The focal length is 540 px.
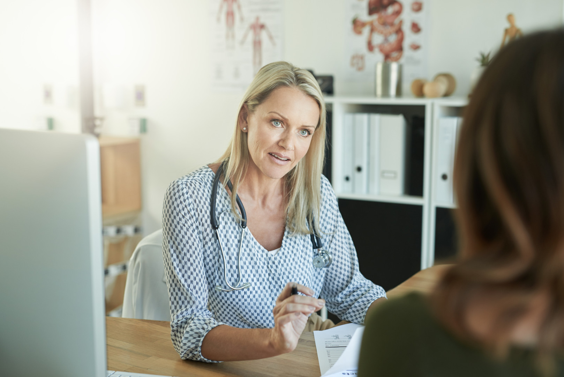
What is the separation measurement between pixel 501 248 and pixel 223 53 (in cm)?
295

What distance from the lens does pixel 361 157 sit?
2.54 meters

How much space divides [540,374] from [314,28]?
8.83ft

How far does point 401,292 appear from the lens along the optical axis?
5.32 ft

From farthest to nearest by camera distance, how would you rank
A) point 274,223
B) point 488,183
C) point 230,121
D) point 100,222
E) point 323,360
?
point 230,121
point 274,223
point 323,360
point 100,222
point 488,183

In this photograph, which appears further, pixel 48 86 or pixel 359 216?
pixel 48 86

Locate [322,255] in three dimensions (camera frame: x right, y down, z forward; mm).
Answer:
(114, 187, 1528)

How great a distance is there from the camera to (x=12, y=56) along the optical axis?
3.67 m

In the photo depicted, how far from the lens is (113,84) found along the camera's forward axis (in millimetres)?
3631

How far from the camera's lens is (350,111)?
8.70 feet

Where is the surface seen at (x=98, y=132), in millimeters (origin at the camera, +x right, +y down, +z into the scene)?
(-1250, -384, 3711)

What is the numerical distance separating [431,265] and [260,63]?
61.1 inches

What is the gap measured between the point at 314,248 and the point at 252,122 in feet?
1.30

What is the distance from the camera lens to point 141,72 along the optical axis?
3.56 meters

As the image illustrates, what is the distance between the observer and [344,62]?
2.91 meters

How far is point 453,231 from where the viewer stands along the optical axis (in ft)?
8.04

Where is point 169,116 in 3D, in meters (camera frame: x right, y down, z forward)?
(-0.73, -0.47, 3.52)

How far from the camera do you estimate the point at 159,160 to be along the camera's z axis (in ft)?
11.8

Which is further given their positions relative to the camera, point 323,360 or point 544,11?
point 544,11

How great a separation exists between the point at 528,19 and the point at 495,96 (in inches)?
89.1

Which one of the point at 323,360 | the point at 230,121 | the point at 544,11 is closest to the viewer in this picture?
the point at 323,360

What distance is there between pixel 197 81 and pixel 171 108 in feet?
0.88
